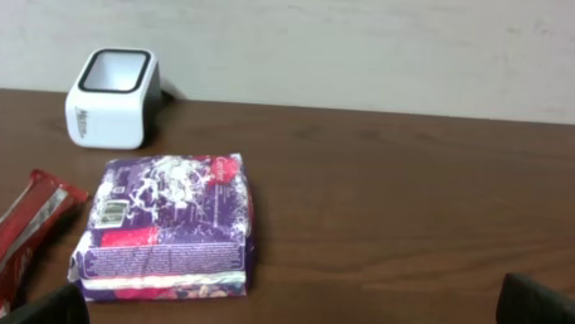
For the purple snack pack versus the white barcode scanner in the camera frame, the vertical direction is down.
Horizontal side of the purple snack pack where the fingertips appear: right
toward the white barcode scanner, the camera-relative depth direction for the purple snack pack: farther
Best lateral move for the gripper to clear the white barcode scanner: right.
